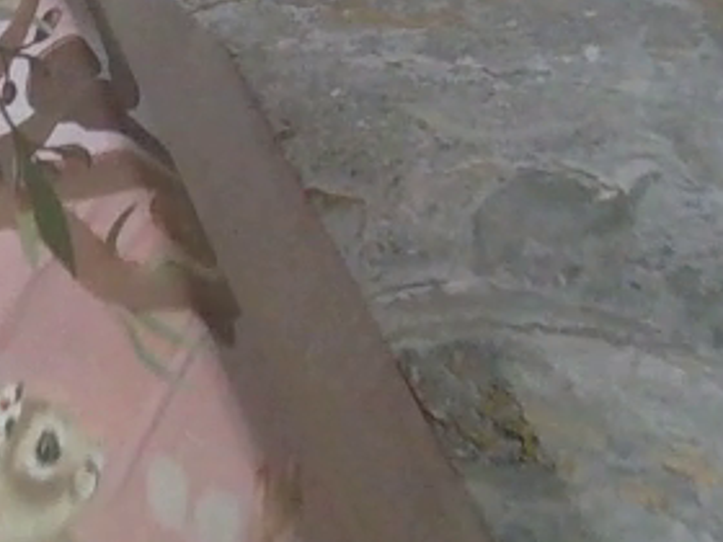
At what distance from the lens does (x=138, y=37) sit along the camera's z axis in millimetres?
176

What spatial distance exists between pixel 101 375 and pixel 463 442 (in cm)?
8.8

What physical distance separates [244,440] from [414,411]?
78 mm

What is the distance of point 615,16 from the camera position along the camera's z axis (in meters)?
0.207

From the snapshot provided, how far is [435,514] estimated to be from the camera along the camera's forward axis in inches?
6.63

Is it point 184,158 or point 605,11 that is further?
point 605,11

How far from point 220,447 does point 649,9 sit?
0.132 m

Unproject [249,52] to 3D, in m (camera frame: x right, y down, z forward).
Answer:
(-0.027, -0.053, 0.243)

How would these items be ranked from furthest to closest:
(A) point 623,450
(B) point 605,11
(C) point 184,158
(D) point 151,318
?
(B) point 605,11
(A) point 623,450
(C) point 184,158
(D) point 151,318

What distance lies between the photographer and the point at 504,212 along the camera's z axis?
0.679 feet

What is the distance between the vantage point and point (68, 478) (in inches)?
5.12

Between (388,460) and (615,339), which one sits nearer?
(388,460)

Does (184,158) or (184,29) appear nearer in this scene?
(184,158)

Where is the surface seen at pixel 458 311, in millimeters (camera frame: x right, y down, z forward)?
(19, 8, 206)

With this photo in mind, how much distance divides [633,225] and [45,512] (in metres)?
0.120

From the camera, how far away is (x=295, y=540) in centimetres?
11.7

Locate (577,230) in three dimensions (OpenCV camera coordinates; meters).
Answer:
(0.041, -0.008, 0.200)

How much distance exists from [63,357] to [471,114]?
11.1 centimetres

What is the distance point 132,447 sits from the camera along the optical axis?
5.01 inches

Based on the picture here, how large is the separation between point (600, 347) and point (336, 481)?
0.078 metres

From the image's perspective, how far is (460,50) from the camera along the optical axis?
219mm

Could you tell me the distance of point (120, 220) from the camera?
137 millimetres

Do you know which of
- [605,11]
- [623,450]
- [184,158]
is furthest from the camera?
[605,11]
